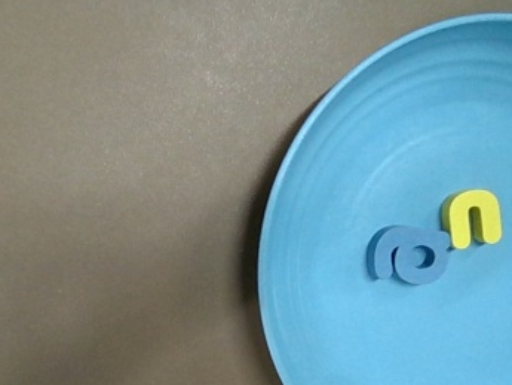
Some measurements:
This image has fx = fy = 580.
[request] To move the yellow u-shaped letter farther from the frame's centre, would a right or left pan of the camera help?
[reply] Left
[request] Turn this picture through a half turn: is the yellow u-shaped letter then on the right or left of it?
[reply] Left
